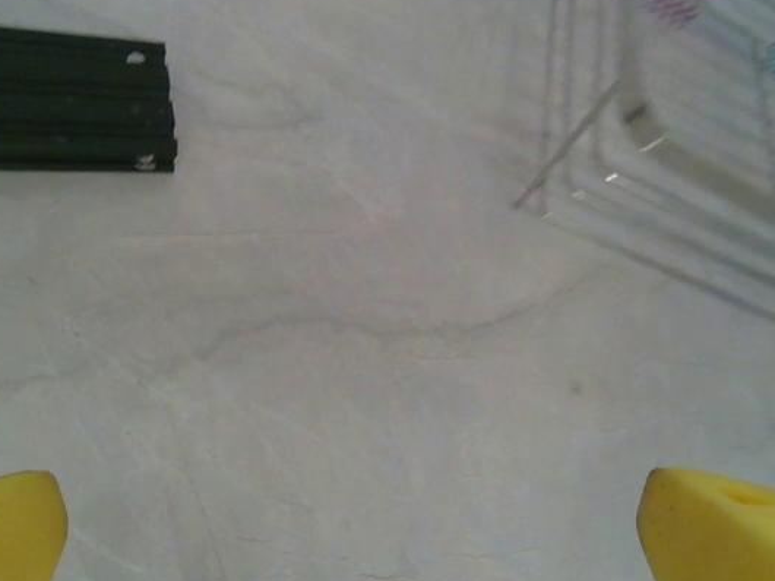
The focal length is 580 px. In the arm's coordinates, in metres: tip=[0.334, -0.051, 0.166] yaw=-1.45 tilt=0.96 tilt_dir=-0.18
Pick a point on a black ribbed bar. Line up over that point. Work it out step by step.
Black ribbed bar: pixel (25, 92)
Where the gripper would land: (198, 533)
Gap right in the image ≈ -0.090 m
Gap up in the image ≈ 0.164 m
Image right, in the arm's axes = (cos(yaw), sin(yaw)) = (cos(-1.45), sin(-1.45)) = (0.121, -0.993)
Image up, in the arm's axes = (-sin(yaw), cos(yaw)) = (0.993, 0.121)
Move = gap right × image right + gap up × image up = -0.090 × (0.121, -0.993) + 0.164 × (0.993, 0.121) = (0.152, 0.109) m
New position = tip + move = (0.334, -0.051) + (0.152, 0.109) = (0.486, 0.058) m
Length of the move = √(0.152² + 0.109²) = 0.187 m
Already lined up (within 0.02 m)? 0.187 ≥ 0.02, so no
